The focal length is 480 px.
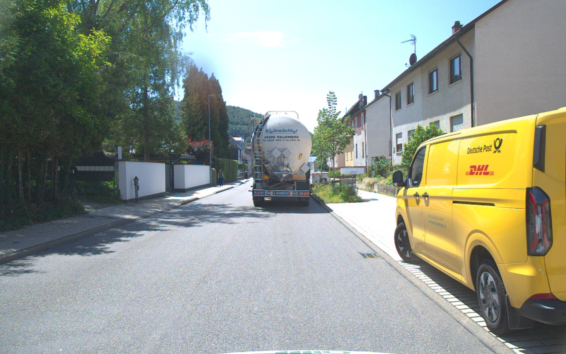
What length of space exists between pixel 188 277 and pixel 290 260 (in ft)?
6.96

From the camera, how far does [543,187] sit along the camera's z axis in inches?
147

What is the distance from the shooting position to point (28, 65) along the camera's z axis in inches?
426

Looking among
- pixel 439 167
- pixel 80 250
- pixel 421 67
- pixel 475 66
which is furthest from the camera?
pixel 421 67

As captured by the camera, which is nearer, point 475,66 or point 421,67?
point 475,66

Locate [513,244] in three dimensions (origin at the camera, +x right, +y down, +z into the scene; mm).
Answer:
(1906, 570, 4019)

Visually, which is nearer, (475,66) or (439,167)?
(439,167)

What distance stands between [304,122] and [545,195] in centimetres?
1566

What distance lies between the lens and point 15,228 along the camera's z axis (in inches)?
449

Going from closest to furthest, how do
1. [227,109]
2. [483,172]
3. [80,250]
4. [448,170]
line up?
[483,172], [448,170], [80,250], [227,109]

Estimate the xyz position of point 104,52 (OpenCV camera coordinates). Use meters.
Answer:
(-5.55, -3.49, 14.40)

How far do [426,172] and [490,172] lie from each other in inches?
81.9

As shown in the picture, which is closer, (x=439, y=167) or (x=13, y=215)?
(x=439, y=167)

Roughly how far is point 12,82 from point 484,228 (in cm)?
959

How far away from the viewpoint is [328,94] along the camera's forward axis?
24.9m

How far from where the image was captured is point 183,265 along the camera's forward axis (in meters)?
7.73

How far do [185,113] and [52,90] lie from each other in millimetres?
43822

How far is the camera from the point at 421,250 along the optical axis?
7.18m

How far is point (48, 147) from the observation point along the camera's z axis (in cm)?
1351

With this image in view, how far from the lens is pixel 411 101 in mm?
31125

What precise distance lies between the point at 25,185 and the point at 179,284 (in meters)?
8.77

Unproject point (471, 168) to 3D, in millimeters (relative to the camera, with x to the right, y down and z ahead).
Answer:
(1975, -57, 5116)

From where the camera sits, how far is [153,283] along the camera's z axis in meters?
6.52
